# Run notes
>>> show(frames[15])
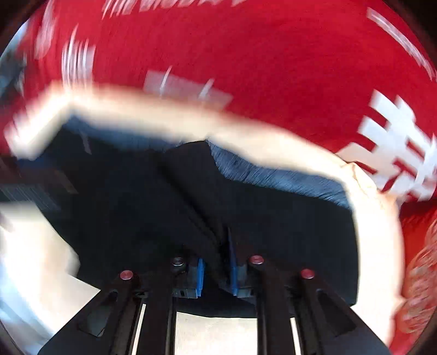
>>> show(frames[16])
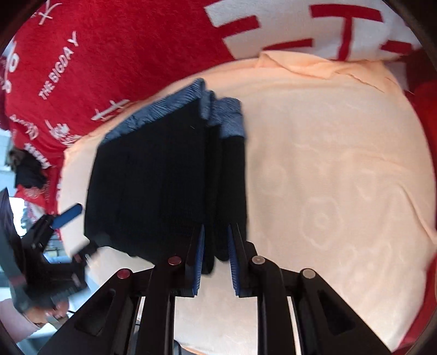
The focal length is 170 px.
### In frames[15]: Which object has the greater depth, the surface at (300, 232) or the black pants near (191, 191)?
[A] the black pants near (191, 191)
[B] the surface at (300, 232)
[B] the surface at (300, 232)

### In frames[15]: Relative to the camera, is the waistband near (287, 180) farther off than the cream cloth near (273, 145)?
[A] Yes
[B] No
[B] No

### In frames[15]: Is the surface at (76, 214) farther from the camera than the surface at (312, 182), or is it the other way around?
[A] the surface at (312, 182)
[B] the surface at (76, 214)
[A] the surface at (312, 182)

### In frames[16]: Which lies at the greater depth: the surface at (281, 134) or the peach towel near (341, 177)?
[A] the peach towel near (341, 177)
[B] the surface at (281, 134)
[B] the surface at (281, 134)

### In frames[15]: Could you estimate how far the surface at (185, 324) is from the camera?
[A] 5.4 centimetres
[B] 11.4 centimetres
[B] 11.4 centimetres

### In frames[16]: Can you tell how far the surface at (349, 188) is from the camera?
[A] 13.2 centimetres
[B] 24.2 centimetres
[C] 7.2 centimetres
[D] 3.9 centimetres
[A] 13.2 centimetres

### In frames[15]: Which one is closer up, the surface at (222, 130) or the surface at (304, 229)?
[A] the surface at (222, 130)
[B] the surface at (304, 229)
[B] the surface at (304, 229)

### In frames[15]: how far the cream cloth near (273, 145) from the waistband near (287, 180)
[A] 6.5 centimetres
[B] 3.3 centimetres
[A] 6.5 centimetres

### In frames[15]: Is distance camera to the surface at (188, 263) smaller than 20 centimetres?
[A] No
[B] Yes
[B] Yes

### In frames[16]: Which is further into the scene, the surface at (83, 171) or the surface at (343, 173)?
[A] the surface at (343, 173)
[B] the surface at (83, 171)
[B] the surface at (83, 171)

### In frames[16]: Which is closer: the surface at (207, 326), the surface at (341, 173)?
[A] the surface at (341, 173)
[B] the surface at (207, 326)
[A] the surface at (341, 173)

